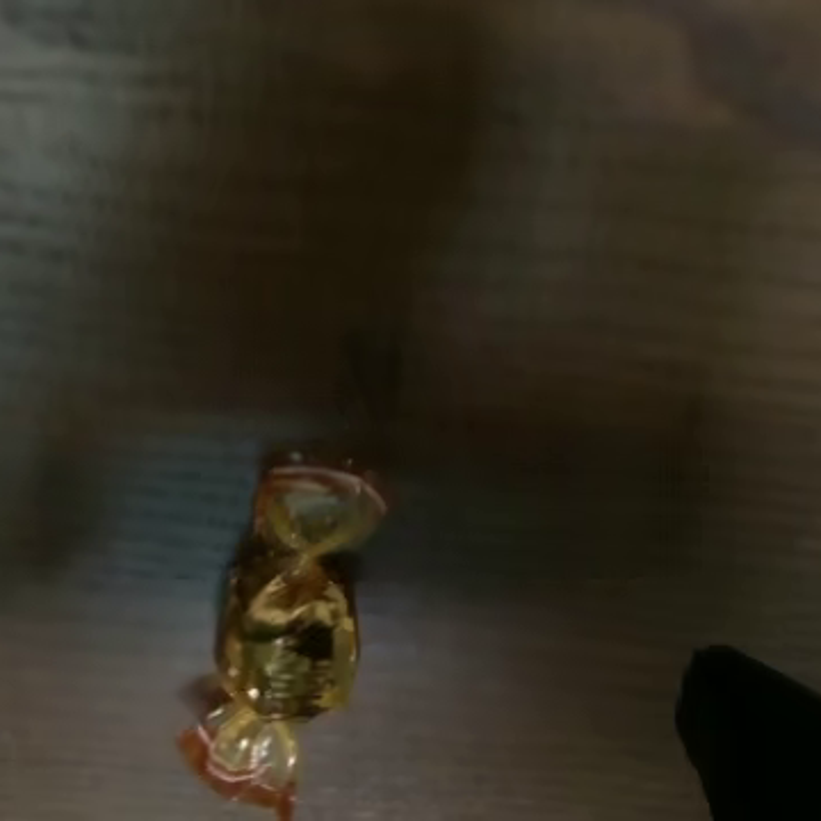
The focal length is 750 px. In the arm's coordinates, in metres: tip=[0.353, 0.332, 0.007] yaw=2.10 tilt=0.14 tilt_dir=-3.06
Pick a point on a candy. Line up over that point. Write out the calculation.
Candy: pixel (283, 628)
Where the gripper would land: (340, 622)
Gap right in the image ≈ -0.007 m
Gap up in the image ≈ 0.000 m
Image right, in the arm's axes = (cos(yaw), sin(yaw)) = (cos(2.10), sin(2.10)) = (-0.505, 0.863)
Image up, in the arm's axes = (-sin(yaw), cos(yaw)) = (-0.863, -0.505)
Move = gap right × image right + gap up × image up = -0.007 × (-0.505, 0.863) + 0.000 × (-0.863, -0.505) = (0.004, -0.006) m
New position = tip + move = (0.353, 0.332) + (0.004, -0.006) = (0.357, 0.326) m
Length of the move = √(0.004² + (-0.006)²) = 0.007 m
Lined up already (within 0.02 m)? 0.007 < 0.02, so yes
